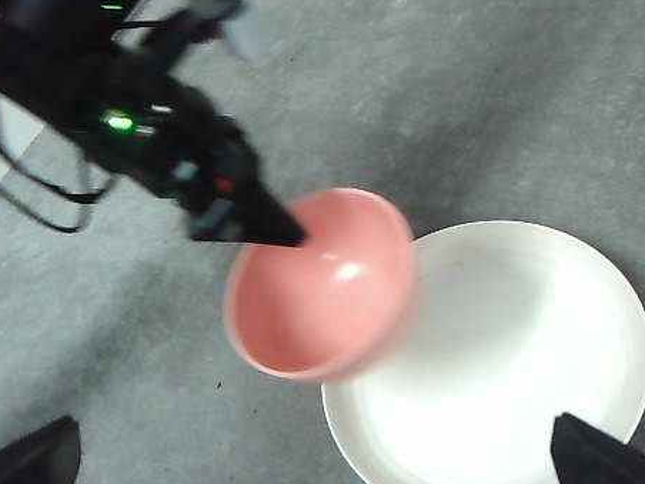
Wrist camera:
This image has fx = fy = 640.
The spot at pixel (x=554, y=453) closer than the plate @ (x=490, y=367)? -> yes
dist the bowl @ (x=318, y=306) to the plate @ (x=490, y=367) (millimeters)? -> 118
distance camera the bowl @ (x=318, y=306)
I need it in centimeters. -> 43.2
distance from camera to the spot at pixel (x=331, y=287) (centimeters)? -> 43.6
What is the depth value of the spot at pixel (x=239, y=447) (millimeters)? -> 448
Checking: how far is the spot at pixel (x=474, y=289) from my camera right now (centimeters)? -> 44.2
